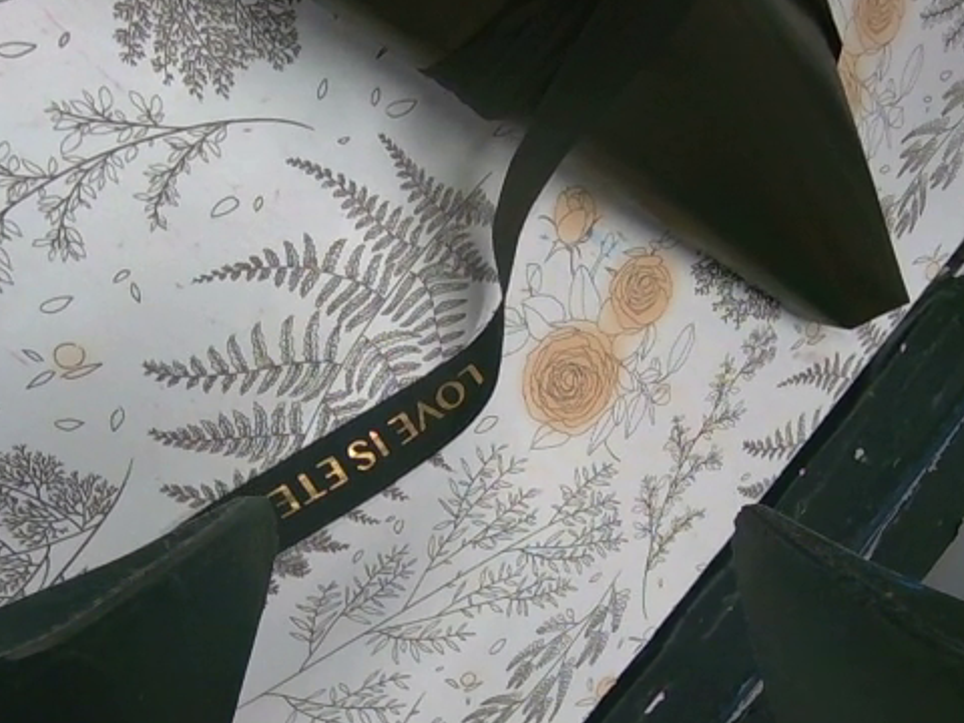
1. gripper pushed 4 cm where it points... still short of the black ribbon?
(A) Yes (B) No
(A) Yes
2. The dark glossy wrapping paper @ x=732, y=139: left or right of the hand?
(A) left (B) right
(B) right
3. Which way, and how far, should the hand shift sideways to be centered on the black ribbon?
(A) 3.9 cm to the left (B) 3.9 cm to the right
(A) 3.9 cm to the left
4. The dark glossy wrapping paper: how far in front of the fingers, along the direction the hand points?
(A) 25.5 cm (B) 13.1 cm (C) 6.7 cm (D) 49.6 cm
(B) 13.1 cm
